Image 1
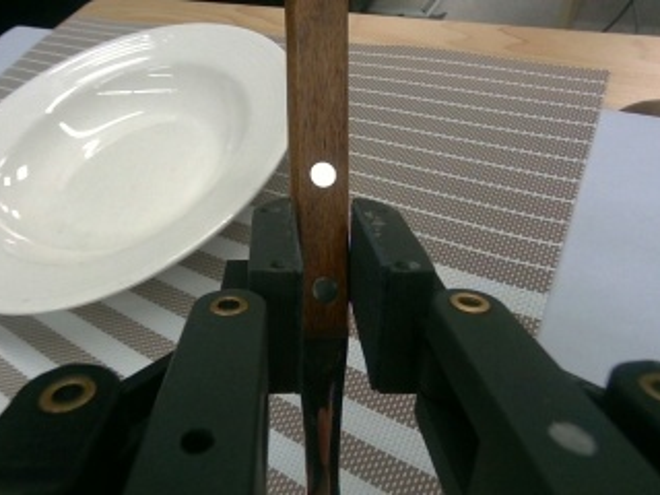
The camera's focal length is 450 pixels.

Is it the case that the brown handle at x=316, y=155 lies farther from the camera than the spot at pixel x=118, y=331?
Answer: no
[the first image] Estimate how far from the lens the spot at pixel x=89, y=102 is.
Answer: Its depth is about 282 millimetres.
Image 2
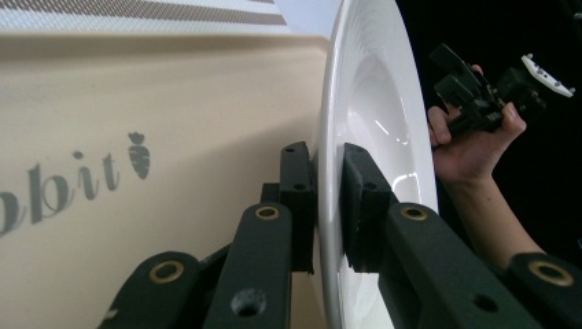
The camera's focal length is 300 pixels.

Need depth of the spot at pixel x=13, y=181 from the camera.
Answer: Roughly 89 millimetres from the viewpoint.
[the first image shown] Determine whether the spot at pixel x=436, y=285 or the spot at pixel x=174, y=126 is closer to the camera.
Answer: That's the spot at pixel x=436, y=285.
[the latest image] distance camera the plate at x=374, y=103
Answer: About 206 millimetres.
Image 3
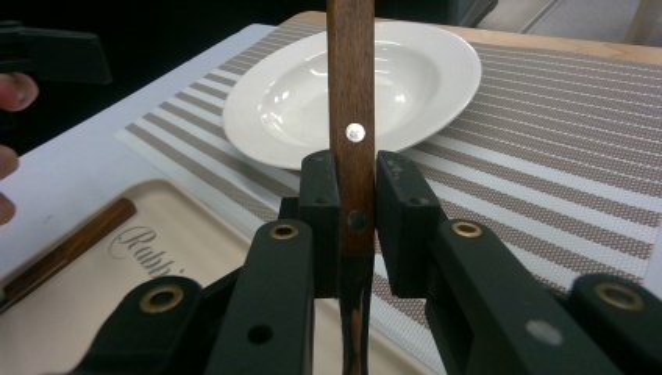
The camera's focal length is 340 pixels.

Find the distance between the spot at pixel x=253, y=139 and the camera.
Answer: It's 260 millimetres away.
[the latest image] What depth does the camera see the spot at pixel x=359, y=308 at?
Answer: Maybe 102 millimetres.
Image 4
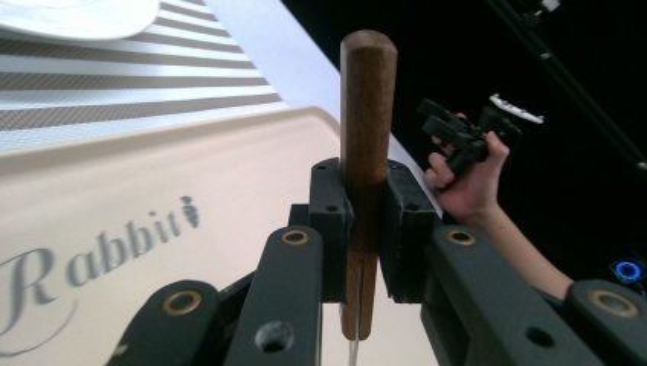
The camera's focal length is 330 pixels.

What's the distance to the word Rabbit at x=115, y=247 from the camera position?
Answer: About 143 millimetres from the camera.
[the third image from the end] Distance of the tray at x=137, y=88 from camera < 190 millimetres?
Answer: yes
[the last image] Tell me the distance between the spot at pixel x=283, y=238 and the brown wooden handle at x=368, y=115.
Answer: Estimated: 37 millimetres.
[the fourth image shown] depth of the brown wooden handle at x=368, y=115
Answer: Estimated at 84 millimetres.
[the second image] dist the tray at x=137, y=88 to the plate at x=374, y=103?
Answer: ~146 millimetres
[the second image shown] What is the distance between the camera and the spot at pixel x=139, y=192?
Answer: About 116 millimetres.
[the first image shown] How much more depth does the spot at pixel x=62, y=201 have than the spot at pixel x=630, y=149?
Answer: The spot at pixel x=62, y=201 sits 35 millimetres further back.
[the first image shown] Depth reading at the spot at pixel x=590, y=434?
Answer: Estimated at 51 millimetres.
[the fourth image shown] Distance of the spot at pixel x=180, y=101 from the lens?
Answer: The spot at pixel x=180, y=101 sits about 237 millimetres away.
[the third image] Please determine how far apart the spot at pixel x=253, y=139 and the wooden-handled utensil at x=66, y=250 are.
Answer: Around 159 millimetres.
